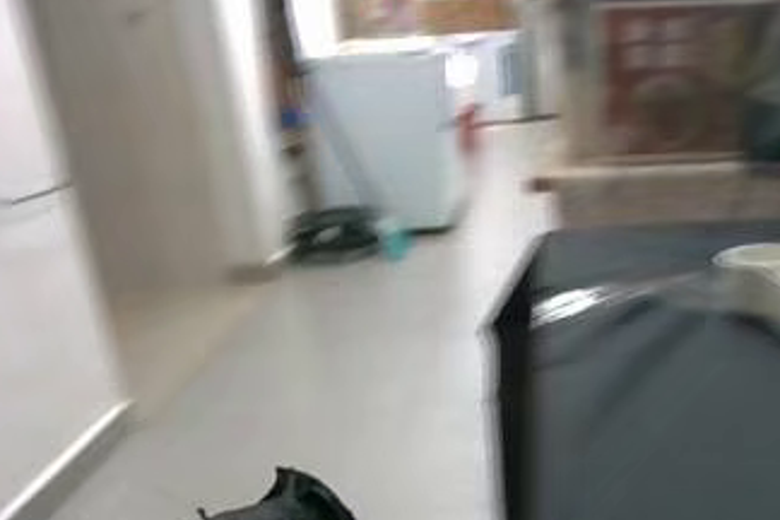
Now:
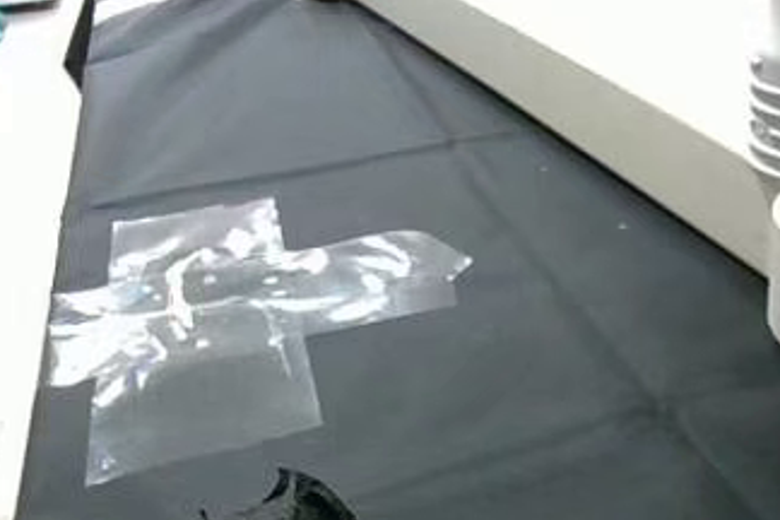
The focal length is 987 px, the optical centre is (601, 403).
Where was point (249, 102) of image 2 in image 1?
[690, 436]
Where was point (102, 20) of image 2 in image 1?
[544, 321]
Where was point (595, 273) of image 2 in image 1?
out of view
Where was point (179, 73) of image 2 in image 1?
[623, 393]
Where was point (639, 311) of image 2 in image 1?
out of view
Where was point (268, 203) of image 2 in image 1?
out of view
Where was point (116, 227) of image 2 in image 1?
out of view
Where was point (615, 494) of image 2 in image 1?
out of view
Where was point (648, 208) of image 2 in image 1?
out of view
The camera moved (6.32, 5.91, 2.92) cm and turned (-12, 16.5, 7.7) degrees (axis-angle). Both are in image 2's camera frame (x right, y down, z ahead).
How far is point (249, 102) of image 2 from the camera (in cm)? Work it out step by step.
In image 1: (690, 436)
Lens distortion: small
Corrected for the turn = (690, 436) rotated by (12, -16.5, -7.7) degrees = (391, 232)
Shift in x = 391 − 249 = 142 px
Pixels from centre = 391 − 601 = -210 px
Depth = (focal length × move right − pixels from centre × move ahead) / shift = (987 × 6.32 − (-210) × 2.92) / 142 = (6237.84 − (-613.2)) / 142 = 6851.04 / 142 = 48.2 cm
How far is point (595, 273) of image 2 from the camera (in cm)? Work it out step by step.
In image 1: out of view, so can't triangulate
Depth by eye ≈ 31.6 cm
